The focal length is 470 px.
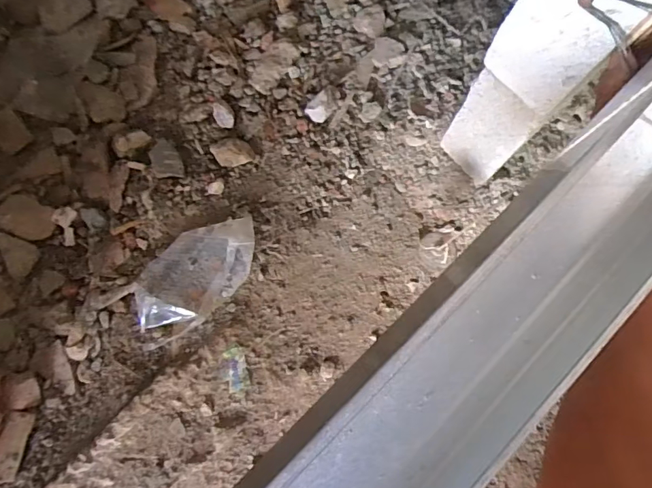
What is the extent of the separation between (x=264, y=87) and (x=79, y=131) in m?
0.254

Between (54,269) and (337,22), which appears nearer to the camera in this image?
(54,269)

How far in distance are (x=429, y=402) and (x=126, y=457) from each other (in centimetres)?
42.8

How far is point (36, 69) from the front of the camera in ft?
2.165

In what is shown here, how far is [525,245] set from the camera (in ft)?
0.892

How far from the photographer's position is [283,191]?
61.4 centimetres

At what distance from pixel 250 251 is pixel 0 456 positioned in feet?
1.204

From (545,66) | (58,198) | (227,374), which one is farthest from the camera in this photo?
(58,198)

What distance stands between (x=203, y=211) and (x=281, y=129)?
0.490 feet

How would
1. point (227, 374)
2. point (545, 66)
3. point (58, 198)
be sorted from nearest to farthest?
point (545, 66) → point (227, 374) → point (58, 198)

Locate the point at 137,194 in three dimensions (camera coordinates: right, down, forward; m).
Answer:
(-0.247, -0.065, 0.624)

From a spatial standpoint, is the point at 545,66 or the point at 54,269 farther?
the point at 54,269

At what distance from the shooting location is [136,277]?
0.590 m

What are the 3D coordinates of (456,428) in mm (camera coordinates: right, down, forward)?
(70, 99, 255)

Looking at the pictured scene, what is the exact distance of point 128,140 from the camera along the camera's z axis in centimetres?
63.8

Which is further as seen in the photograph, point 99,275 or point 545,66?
point 99,275

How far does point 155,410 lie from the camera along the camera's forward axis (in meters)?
0.542

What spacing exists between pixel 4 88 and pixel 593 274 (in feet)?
2.399

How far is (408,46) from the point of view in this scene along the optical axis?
2.040 ft

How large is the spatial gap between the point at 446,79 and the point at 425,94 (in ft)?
0.114

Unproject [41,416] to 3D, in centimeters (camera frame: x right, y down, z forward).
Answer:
(-33.7, 20.6, 56.4)

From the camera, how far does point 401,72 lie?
2.024 ft

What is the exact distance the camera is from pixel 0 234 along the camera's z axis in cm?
60.3
